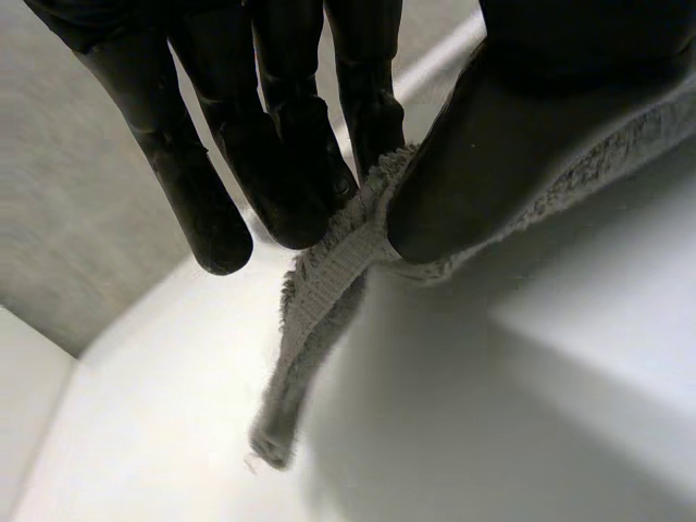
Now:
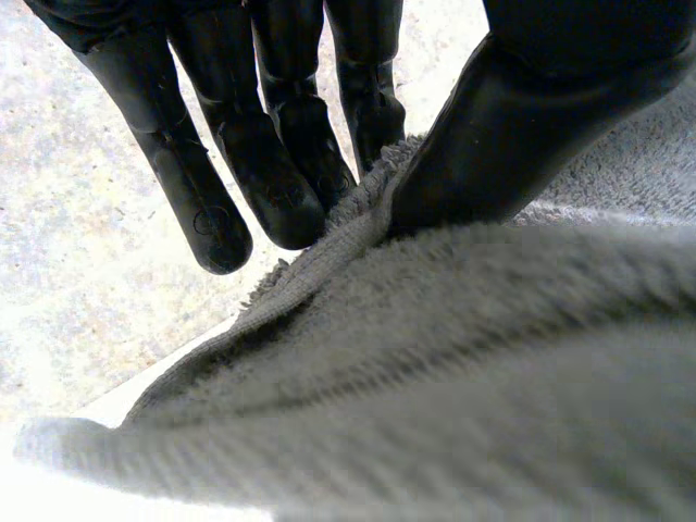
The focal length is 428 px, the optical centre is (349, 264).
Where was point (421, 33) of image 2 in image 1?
out of view
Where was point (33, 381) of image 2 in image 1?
[118, 268]
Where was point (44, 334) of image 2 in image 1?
[115, 233]
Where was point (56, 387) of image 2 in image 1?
[135, 271]
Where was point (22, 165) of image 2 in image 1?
[61, 103]
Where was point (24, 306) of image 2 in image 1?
[96, 214]
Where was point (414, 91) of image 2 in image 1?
out of view
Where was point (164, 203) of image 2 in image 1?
hidden
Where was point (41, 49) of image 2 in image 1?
out of view
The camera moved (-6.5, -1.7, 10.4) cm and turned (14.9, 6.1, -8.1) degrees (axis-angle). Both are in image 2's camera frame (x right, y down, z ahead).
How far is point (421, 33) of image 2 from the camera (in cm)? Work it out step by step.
Same point in image 1: out of view, so can't triangulate
Depth by eye ≈ 63.0 cm
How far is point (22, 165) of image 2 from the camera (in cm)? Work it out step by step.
Same point in image 1: (61, 103)
Lens distortion: small
Without the rotation = (61, 103) rotated by (-14.9, -6.1, 8.1) degrees = (34, 172)
Shift in x = 34 − 22 = 12 px
Pixels from centre = 34 − 349 = -315 px
Depth = (focal length × move right − pixels from centre × move ahead) / shift = (428 × (-6.5) − (-315) × 10.4) / 12 = (-2782 − (-3276)) / 12 = 494 / 12 = 41.2 cm
